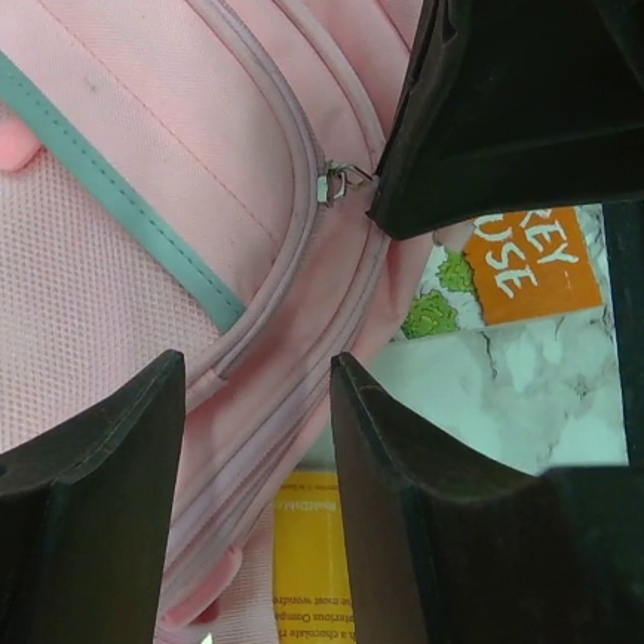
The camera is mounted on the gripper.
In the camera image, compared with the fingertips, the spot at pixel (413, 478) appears lower.
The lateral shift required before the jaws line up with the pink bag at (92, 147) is 4.6 centimetres left.
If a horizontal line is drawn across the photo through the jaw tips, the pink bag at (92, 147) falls above it.
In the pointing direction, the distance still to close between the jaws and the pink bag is 5.3 centimetres.
